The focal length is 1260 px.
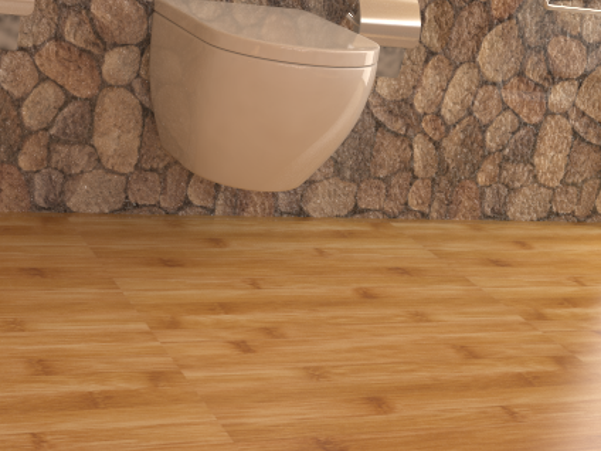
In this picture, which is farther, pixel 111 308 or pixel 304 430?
pixel 111 308

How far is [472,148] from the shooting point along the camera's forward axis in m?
3.25

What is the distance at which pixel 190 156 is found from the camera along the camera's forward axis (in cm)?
269

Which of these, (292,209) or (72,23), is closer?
(72,23)

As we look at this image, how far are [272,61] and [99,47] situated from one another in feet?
1.75

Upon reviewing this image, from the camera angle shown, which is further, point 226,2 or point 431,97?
point 431,97

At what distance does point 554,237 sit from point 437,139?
0.43 metres

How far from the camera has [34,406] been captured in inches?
77.0

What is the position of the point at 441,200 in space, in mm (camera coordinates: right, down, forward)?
(366, -63, 3268)

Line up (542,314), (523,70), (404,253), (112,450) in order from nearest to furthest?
(112,450) < (542,314) < (404,253) < (523,70)

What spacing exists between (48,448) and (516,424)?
0.81m

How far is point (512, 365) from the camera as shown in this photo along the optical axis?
2410mm

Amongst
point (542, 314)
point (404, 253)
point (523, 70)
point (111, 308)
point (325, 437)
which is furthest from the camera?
point (523, 70)

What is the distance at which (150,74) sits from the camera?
9.28 feet

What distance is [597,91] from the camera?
3.35 meters

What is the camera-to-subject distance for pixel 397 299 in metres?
2.67

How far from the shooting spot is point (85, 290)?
246 centimetres

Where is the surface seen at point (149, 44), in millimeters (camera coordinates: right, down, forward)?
(-333, -397, 2828)

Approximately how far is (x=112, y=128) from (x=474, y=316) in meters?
0.91

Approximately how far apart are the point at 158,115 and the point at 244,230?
13.6 inches

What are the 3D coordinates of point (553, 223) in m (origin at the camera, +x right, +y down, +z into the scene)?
(0.69, 0.00, 3.44)

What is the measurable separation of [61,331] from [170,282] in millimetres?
364

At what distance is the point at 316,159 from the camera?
8.63ft
